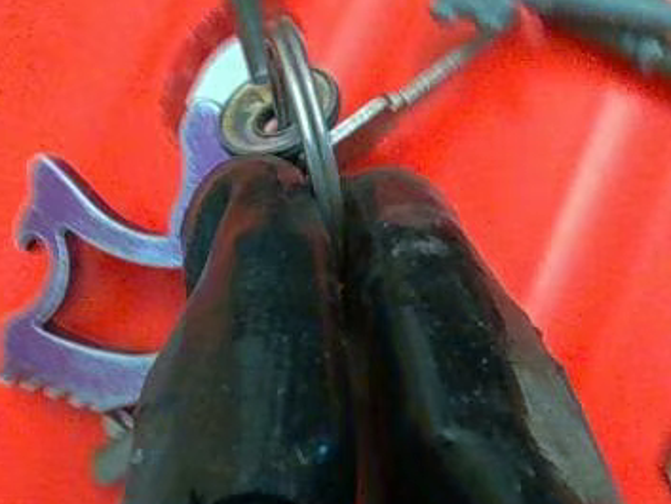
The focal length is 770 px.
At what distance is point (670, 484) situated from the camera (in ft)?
0.314

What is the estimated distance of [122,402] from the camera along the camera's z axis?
115 mm

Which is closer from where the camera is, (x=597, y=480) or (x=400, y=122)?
(x=597, y=480)

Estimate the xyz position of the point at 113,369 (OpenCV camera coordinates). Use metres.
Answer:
(-0.034, 0.018, 0.115)

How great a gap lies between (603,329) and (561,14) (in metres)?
0.047

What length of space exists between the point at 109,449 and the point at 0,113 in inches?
3.09

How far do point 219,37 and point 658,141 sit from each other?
77mm

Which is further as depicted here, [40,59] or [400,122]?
[40,59]

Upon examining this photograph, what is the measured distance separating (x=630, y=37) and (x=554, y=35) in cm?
1.1

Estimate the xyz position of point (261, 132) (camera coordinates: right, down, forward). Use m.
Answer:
(-0.012, -0.018, 0.114)

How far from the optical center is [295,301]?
6.3cm

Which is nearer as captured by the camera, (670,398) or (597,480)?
(597,480)

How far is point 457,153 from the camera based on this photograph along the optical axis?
115mm

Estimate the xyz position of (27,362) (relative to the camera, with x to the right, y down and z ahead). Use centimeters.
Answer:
(-5.0, 1.8, 12.0)

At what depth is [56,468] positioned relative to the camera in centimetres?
12.3

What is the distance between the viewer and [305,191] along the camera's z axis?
0.092 m

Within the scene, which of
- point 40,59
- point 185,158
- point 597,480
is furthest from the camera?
point 40,59

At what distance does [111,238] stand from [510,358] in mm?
76

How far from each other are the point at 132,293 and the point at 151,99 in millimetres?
39

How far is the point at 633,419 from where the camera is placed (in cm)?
9.9

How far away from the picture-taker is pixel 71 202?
122mm

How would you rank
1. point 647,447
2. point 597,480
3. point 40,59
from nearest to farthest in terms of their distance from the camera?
1. point 597,480
2. point 647,447
3. point 40,59

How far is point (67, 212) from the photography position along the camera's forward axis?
12.2 cm
